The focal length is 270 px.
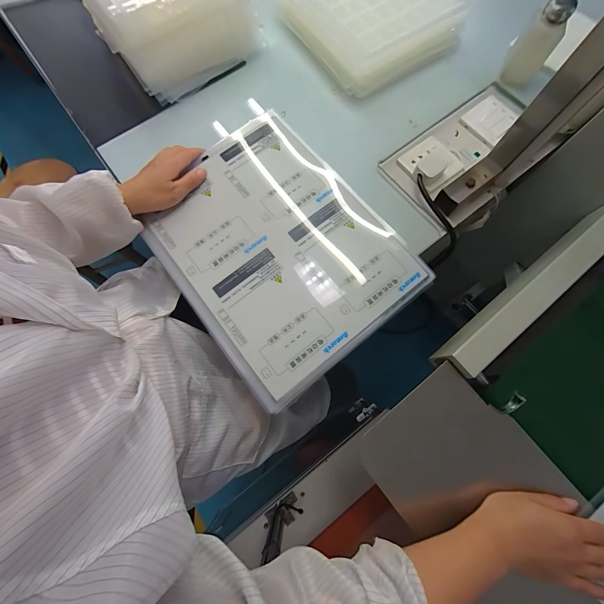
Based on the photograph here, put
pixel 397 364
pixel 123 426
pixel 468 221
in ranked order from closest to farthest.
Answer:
pixel 123 426 < pixel 468 221 < pixel 397 364

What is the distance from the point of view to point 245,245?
399 mm

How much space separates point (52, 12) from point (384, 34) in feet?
2.522

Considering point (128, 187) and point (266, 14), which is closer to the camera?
point (128, 187)

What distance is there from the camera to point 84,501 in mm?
169

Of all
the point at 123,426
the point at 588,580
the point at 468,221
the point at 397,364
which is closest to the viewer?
the point at 123,426

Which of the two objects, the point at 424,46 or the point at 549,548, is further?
the point at 424,46

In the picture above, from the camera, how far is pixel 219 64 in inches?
21.75

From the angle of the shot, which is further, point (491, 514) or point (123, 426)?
point (491, 514)

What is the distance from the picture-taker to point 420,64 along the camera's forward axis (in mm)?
526

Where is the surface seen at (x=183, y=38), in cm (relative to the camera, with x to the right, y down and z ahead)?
(-22.1, -49.4, 50.9)

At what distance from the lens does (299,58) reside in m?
0.559

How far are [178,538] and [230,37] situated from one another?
0.774 meters

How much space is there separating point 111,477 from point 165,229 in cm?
33.0

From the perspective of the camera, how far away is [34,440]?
17.0 centimetres

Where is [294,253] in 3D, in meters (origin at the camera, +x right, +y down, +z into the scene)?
(-0.010, -0.070, 0.393)

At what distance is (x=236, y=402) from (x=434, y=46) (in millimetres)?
744

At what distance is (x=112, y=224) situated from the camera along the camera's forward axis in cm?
37.1

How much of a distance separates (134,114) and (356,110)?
54.2 cm

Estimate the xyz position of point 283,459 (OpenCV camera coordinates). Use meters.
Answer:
(-0.068, 0.571, 0.987)

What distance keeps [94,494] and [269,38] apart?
77.8 centimetres

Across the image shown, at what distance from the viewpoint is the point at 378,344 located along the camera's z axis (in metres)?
0.981

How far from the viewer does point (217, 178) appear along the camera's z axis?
43.0cm
